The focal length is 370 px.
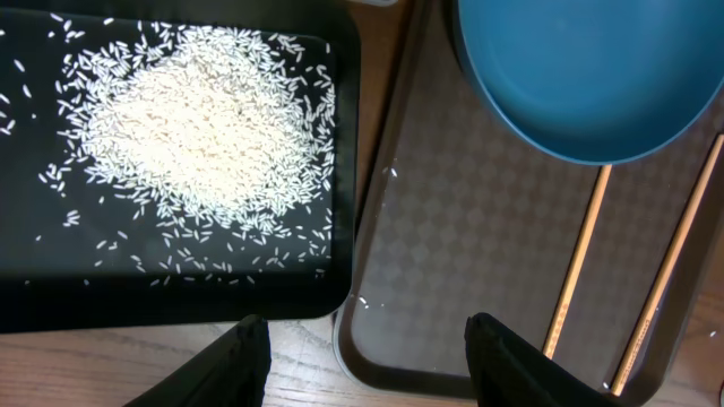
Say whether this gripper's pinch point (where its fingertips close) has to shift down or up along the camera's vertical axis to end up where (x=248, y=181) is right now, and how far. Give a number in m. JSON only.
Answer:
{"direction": "up", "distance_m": 0.049}

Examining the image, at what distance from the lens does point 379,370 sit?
0.914 ft

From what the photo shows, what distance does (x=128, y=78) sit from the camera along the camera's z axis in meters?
0.219

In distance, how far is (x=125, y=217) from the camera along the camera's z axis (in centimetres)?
23.1

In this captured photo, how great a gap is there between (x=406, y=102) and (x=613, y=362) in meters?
0.292

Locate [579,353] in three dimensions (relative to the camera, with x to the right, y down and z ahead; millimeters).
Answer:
(185, 128, 313)

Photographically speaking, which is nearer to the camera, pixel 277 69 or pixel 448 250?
pixel 277 69

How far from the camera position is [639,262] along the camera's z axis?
31.1 cm

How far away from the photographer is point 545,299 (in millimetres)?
298

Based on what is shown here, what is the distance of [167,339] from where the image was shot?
0.820 ft

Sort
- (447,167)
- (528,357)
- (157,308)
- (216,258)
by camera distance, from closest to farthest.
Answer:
(528,357), (157,308), (216,258), (447,167)

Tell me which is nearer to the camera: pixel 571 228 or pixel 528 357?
pixel 528 357

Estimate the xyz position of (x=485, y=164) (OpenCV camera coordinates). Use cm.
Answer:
(8.9, -2.9, 27.1)

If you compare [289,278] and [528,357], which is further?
[289,278]

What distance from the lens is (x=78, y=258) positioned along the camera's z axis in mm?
230

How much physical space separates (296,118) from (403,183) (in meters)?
0.086

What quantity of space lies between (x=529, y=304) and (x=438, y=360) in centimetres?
8.7

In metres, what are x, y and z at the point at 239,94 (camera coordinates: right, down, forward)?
(-0.079, -0.069, 0.232)

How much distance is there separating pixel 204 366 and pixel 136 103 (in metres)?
0.212

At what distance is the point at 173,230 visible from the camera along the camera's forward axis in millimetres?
237

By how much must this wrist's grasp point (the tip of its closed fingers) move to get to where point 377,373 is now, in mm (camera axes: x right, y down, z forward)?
(10, 95, 182)

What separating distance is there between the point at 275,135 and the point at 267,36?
6.1cm

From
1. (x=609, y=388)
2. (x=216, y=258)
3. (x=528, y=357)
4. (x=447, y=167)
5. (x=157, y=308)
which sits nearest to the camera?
(x=528, y=357)

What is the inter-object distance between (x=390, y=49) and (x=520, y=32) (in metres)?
0.096

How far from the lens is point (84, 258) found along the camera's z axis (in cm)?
23.0

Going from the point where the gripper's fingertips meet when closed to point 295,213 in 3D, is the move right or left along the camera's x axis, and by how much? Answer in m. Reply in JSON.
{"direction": "left", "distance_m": 0.046}

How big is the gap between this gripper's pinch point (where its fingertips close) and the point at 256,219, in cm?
16.8
